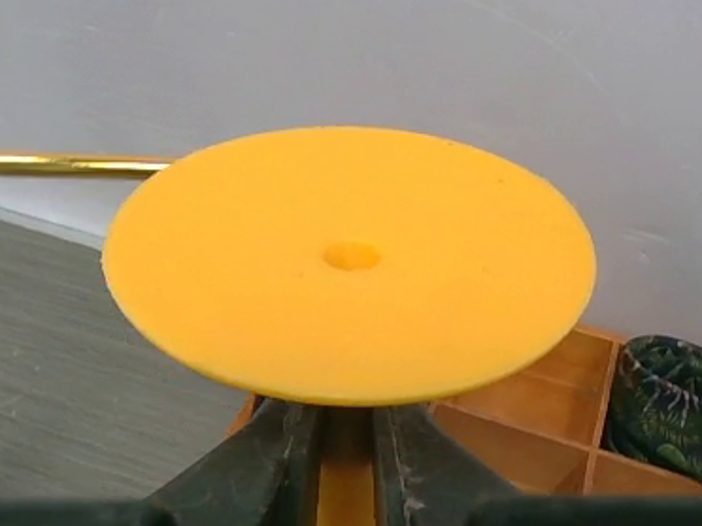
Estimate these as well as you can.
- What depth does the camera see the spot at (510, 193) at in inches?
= 5.1
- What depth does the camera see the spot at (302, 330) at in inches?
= 4.0
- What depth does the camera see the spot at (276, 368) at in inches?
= 3.8
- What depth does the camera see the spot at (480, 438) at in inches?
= 15.2
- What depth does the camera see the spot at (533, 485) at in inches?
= 15.4
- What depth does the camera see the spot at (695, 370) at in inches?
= 15.0
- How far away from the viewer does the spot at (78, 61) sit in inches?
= 18.9
